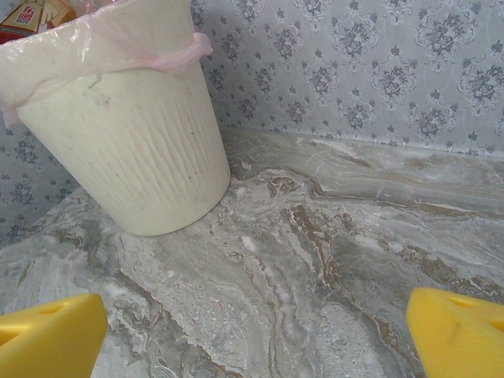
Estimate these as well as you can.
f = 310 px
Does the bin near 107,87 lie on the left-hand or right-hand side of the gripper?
left
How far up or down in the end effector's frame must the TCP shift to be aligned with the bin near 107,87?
0.032 m up
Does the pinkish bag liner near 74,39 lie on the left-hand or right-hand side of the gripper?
left
